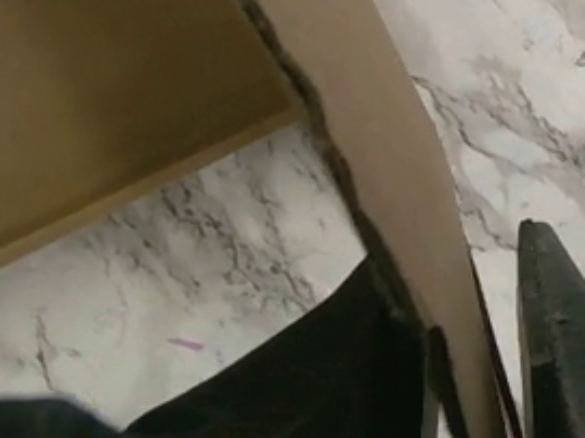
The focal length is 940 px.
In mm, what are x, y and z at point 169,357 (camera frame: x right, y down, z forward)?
(-40, 47, 350)

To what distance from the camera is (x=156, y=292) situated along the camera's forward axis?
1.140 feet

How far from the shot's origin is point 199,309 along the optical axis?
35.0 centimetres

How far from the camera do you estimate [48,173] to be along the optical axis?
336 mm

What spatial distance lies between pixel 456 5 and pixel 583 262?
0.382 feet

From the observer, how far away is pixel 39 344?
0.34 metres

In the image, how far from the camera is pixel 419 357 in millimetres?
103

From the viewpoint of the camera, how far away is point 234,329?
35.3cm

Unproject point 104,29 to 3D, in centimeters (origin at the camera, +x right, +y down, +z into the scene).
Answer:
(-6.2, -6.5, 33.4)

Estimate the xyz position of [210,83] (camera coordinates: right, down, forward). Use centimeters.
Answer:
(-2.7, -4.8, 34.1)

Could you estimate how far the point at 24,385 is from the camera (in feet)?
1.13

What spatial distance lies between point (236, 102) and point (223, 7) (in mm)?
34

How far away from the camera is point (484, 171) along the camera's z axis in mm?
361

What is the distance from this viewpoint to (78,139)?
337mm
